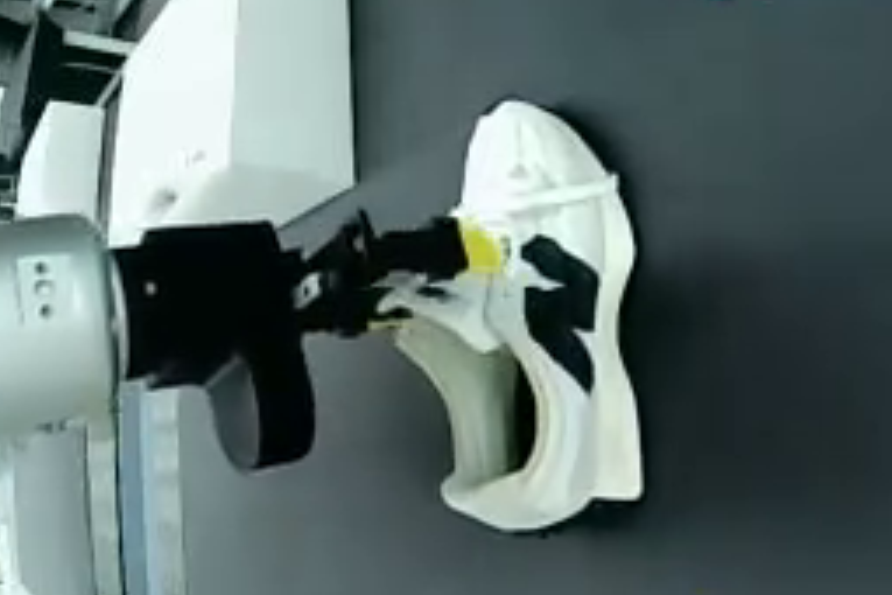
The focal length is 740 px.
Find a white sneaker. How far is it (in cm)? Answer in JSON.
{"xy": [536, 316], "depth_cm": 42.7}
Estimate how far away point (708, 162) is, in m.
0.417
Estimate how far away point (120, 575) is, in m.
1.342
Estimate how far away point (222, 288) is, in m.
0.317
